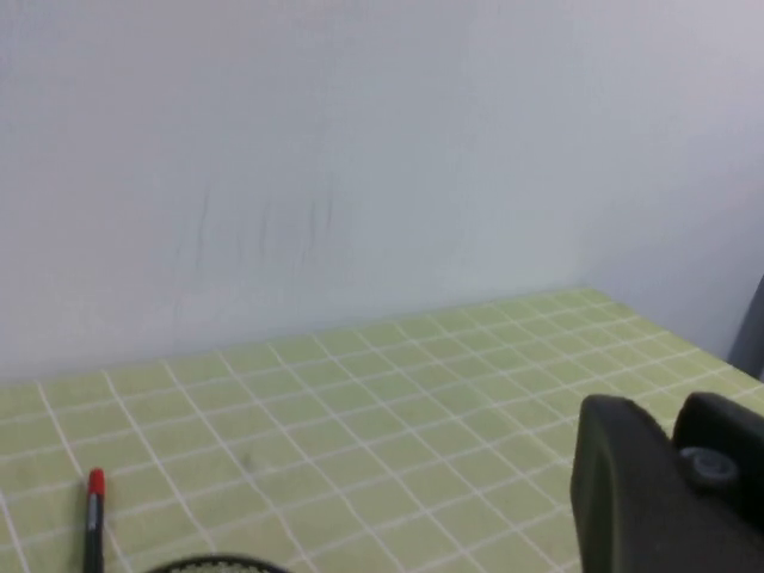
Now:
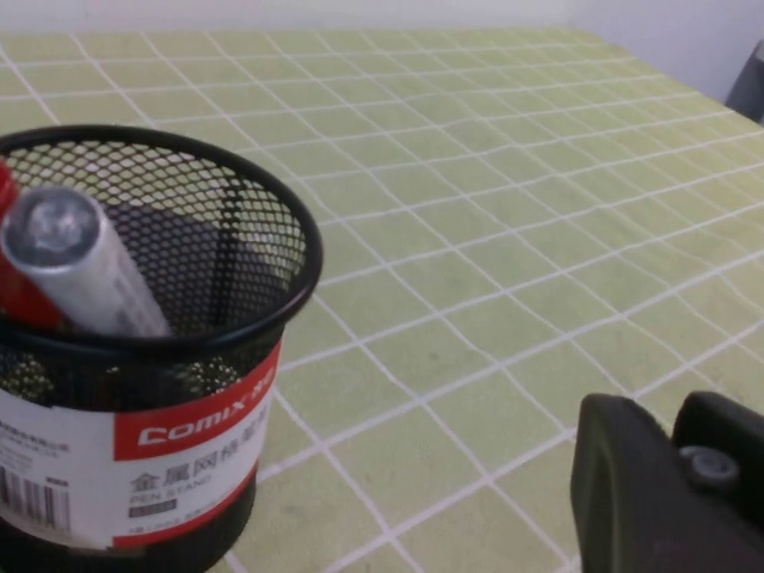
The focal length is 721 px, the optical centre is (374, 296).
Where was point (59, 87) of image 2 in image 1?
[155, 422]
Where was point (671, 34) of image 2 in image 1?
[678, 276]
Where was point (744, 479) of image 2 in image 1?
on the gripper
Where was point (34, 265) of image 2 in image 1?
out of view
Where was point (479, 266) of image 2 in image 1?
out of view
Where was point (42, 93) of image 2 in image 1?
[143, 430]
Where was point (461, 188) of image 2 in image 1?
[477, 488]
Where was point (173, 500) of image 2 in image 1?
out of view
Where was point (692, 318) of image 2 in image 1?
out of view
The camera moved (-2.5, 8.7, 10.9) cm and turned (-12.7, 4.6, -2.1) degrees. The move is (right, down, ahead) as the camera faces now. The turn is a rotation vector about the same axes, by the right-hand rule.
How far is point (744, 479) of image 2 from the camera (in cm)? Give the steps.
In image 1: it moves with the camera, so can't triangulate
Estimated depth ≈ 8.7 cm
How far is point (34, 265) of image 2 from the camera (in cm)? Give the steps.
In image 1: out of view, so can't triangulate
Estimated depth ≈ 10.7 cm
